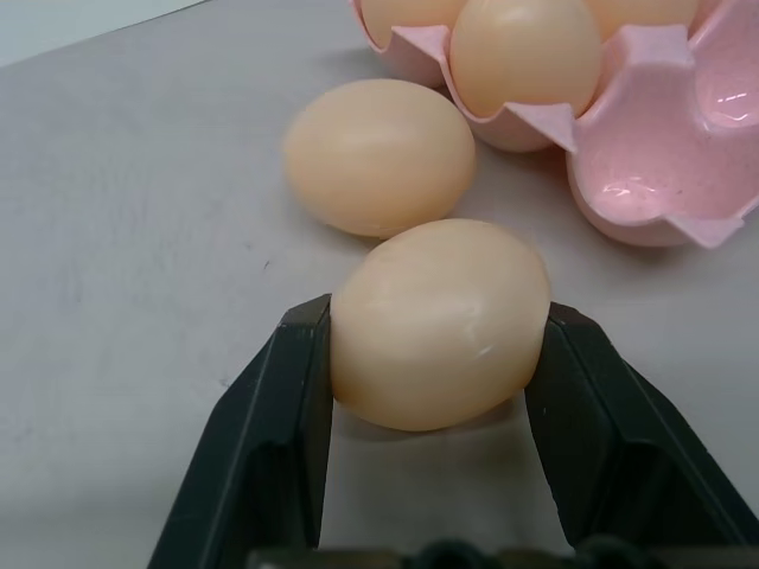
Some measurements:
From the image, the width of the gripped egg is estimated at 39 mm.
